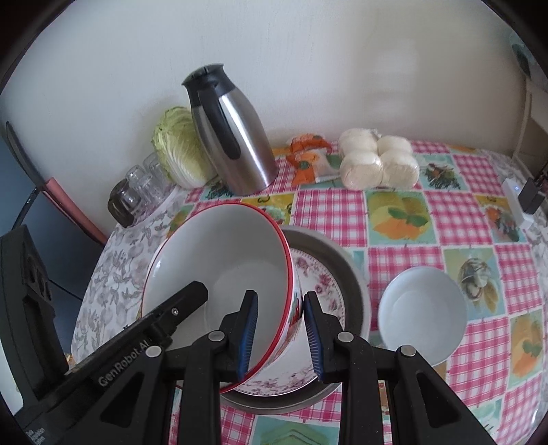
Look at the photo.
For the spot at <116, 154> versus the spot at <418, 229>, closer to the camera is the spot at <418, 229>.
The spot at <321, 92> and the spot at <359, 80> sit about 9.7 cm from each other.
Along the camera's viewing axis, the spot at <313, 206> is 36.4 cm out.
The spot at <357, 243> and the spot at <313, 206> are 10.5 cm apart.
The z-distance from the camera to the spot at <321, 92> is 39.3 cm.
